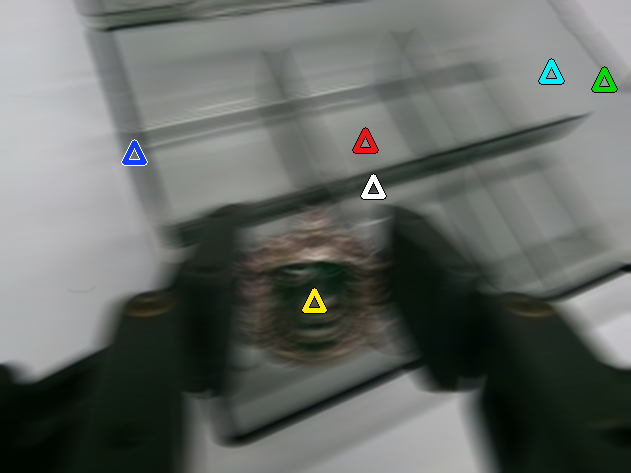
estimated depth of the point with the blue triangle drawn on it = 0.110 m
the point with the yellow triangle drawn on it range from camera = 0.092 m
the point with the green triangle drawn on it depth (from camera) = 0.175 m
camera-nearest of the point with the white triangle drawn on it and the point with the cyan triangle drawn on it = the point with the white triangle drawn on it
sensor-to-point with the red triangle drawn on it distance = 0.186 m
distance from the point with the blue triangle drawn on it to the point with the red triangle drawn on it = 0.104 m
